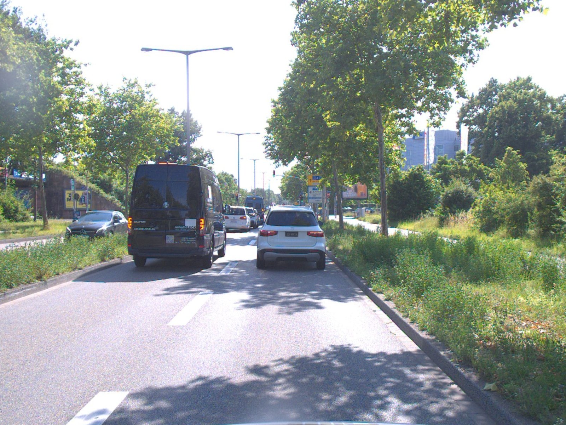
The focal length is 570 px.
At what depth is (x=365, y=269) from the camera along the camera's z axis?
12695 millimetres

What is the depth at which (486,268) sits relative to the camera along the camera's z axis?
11.6 m

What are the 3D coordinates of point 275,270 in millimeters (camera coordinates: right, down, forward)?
(-205, 1426, 14710)

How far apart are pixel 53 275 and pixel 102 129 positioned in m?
40.0

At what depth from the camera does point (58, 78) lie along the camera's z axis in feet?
115

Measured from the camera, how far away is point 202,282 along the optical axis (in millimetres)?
12153

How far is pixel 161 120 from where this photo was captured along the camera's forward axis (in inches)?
2072

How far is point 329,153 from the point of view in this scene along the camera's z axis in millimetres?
36280

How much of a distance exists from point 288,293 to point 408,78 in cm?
868

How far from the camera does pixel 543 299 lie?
8.33 m

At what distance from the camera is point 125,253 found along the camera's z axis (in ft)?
55.0

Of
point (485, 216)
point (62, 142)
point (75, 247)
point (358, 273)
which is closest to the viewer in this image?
point (358, 273)

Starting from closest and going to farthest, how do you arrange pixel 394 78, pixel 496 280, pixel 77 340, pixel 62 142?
pixel 77 340 < pixel 496 280 < pixel 394 78 < pixel 62 142

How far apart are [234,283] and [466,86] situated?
49.3 feet

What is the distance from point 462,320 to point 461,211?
107ft

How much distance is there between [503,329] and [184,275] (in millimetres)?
8835

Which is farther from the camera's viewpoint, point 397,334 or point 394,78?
point 394,78

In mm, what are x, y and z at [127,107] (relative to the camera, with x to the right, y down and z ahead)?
(-14253, -9188, 52987)

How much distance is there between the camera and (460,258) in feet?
44.4

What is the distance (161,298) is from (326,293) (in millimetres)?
2991

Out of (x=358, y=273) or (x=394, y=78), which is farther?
(x=394, y=78)

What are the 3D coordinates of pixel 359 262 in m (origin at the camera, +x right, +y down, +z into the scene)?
(1.94, 1.19, 14.32)

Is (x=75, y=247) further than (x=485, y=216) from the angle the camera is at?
No
